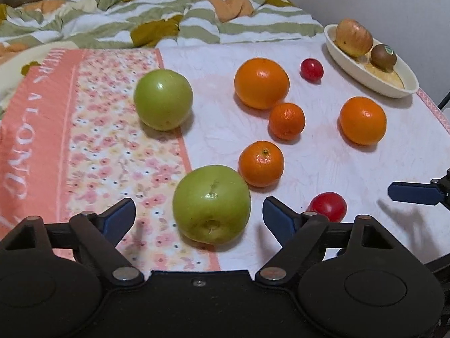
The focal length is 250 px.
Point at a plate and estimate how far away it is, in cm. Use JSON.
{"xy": [349, 65], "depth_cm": 30.8}
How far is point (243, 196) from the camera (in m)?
0.155
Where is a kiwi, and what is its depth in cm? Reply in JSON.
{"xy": [382, 56], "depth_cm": 34.2}
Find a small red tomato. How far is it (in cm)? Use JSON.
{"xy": [330, 205], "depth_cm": 17.1}
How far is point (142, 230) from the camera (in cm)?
17.4
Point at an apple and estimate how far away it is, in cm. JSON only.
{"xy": [211, 204], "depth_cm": 14.5}
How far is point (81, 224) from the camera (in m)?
0.091
